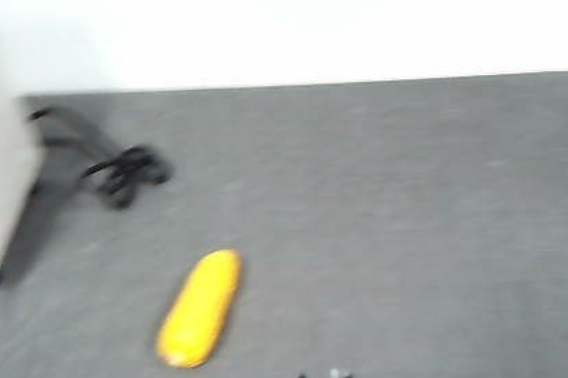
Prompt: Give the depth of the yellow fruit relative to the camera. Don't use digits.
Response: fifty-four centimetres

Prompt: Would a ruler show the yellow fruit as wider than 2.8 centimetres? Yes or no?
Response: yes

